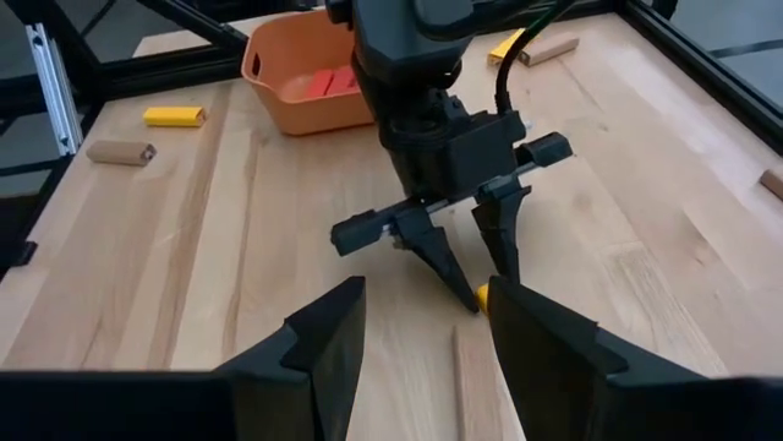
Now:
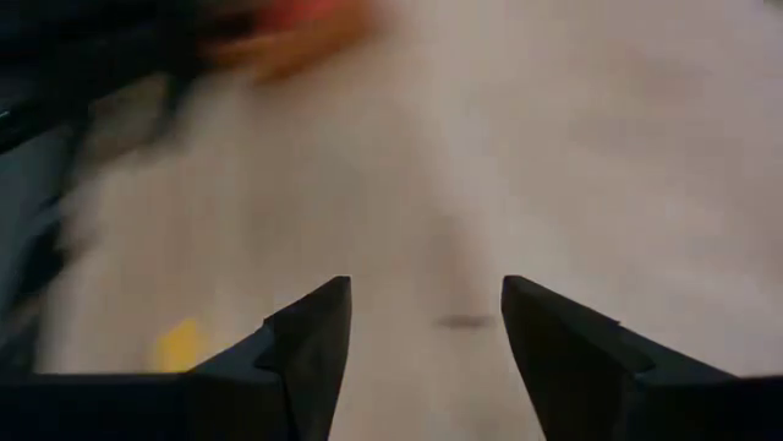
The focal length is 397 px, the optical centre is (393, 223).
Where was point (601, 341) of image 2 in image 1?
on the gripper
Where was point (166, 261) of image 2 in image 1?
[140, 301]
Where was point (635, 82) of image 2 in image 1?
[661, 241]
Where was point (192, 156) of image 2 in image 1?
[198, 192]
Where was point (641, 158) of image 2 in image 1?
[667, 316]
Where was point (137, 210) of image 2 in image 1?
[118, 233]
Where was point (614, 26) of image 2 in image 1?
[642, 184]
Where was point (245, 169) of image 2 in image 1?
[256, 222]
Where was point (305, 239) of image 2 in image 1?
hidden
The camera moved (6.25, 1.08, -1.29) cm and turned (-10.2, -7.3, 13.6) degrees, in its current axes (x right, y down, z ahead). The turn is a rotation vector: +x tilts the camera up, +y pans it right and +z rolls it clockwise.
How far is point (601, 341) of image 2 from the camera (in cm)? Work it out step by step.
Same point in image 1: it moves with the camera, so can't triangulate
Estimated depth ≈ 6.8 cm
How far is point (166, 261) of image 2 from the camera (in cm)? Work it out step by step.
Same point in image 1: (140, 301)
Lens distortion: small
Corrected for the turn = (140, 301) rotated by (10.2, 7.3, -13.6) degrees = (226, 273)
Disparity in x = 226 − 166 = 60 px
Pixels from centre = 226 − 393 = -167 px
Depth = (focal length × move right − pixels from centre × move ahead) / disparity = (397 × 6.25 − (-167) × (-1.29)) / 60 = (2481.25 − 215.43) / 60 = 2265.82 / 60 = 37.8 cm
